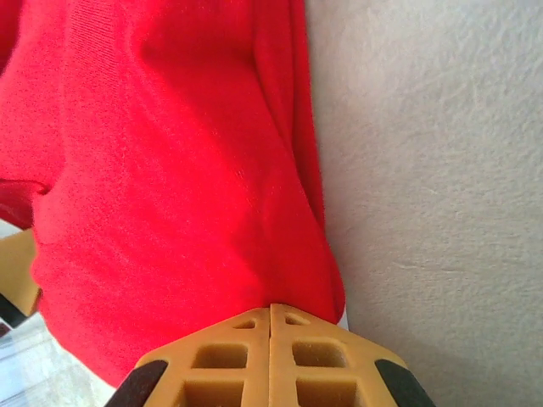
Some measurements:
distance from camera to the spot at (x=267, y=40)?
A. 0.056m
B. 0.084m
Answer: B.
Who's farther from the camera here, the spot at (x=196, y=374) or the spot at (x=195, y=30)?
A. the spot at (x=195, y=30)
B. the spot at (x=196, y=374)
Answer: A.
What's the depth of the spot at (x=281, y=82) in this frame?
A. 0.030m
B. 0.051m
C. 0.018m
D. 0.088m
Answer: D.
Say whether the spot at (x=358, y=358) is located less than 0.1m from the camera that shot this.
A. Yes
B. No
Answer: A.
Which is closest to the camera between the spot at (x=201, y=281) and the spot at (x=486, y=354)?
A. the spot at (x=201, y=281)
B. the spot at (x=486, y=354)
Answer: B.
